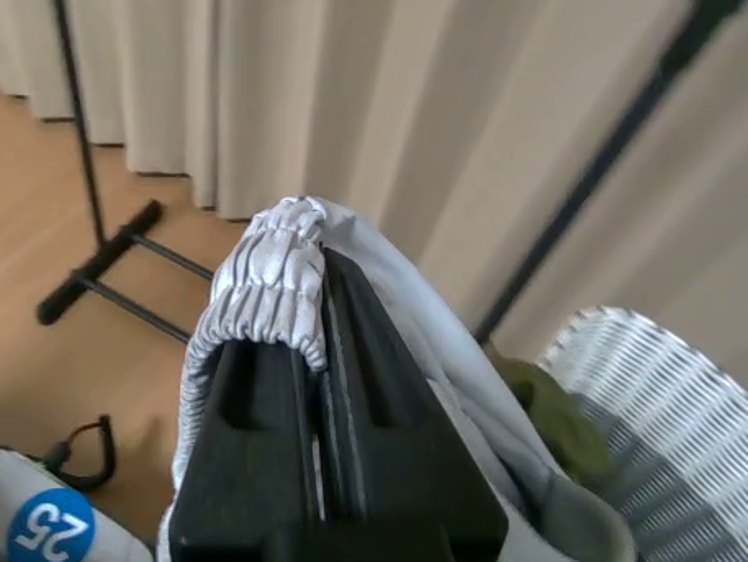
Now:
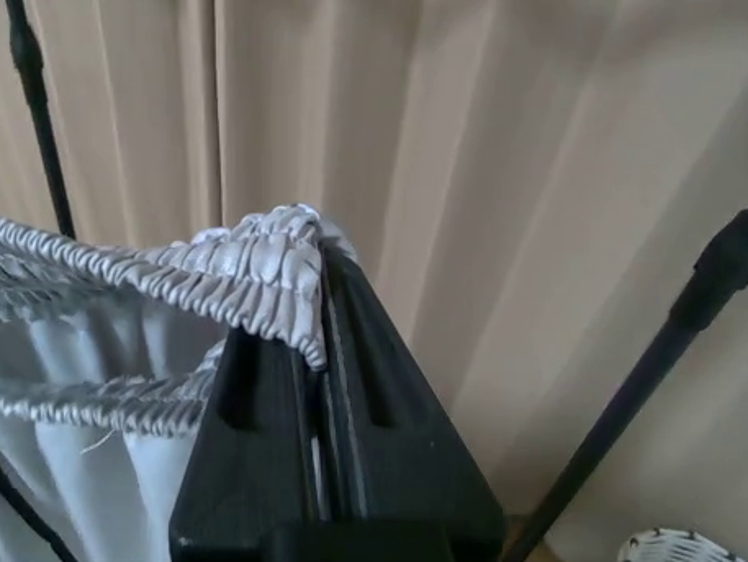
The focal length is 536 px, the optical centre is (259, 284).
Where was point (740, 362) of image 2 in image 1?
[706, 182]
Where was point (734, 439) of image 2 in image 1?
[683, 262]
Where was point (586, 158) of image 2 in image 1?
out of view
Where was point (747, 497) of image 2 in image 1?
[682, 316]
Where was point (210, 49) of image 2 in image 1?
out of view
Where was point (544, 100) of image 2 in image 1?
out of view
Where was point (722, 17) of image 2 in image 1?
out of view
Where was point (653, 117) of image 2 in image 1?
out of view
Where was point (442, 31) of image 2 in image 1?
out of view
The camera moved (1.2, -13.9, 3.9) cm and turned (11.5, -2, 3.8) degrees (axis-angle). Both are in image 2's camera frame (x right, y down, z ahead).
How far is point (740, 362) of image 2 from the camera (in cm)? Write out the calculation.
Match in image 1: (706, 182)
Lens distortion: too large to triangulate
Depth by eye ≈ 68.6 cm
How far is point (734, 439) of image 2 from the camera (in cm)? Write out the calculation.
Match in image 1: (683, 262)
Lens distortion: too large to triangulate
Depth by eye ≈ 75.4 cm
